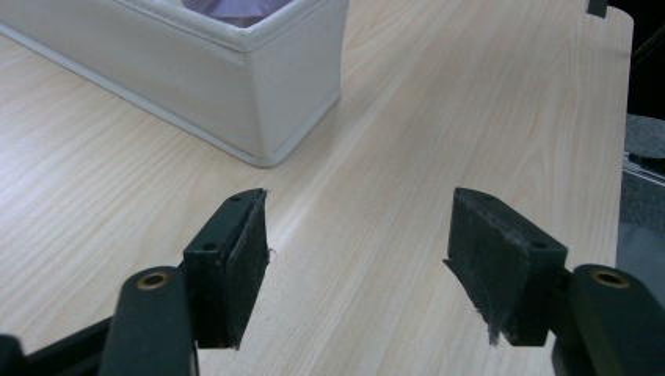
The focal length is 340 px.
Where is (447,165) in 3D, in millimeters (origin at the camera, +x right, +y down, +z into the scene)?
(87, -17, 257)

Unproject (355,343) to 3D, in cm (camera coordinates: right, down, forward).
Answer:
(1.2, 8.3, 18.1)

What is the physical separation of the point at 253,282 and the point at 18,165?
242 millimetres

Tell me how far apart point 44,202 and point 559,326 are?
0.273 metres

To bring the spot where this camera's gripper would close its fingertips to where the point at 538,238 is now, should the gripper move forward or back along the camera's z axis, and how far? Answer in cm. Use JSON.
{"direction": "back", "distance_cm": 4.1}

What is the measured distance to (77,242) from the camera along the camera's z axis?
202 mm

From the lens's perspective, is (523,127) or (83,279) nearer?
(83,279)

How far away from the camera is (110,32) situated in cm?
21.4

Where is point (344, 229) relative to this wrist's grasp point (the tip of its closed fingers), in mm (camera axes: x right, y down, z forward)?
(-2, 19, 106)

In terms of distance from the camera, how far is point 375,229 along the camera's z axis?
0.221m

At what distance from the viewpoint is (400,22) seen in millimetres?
369

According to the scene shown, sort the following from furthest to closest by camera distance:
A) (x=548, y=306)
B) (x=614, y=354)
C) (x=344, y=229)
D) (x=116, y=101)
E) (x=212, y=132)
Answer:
(x=116, y=101), (x=212, y=132), (x=344, y=229), (x=548, y=306), (x=614, y=354)

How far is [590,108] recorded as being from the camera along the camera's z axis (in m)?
0.306

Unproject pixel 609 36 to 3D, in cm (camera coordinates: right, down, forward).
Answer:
(31.1, -17.1, 38.0)

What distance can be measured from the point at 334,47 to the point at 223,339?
0.213 metres

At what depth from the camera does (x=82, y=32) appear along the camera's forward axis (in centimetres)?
23.6

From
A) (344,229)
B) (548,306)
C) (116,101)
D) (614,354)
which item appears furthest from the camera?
(116,101)

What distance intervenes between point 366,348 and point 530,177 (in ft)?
0.582

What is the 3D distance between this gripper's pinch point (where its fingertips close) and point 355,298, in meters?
0.099

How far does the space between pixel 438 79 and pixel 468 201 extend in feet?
0.828

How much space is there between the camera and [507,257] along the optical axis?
0.250ft

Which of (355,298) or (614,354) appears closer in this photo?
(614,354)

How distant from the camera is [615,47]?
0.366 metres

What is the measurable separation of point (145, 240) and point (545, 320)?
0.207m

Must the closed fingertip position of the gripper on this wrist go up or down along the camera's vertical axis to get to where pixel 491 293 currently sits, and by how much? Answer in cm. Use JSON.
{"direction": "down", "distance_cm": 1.8}

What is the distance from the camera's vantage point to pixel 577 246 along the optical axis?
224 mm
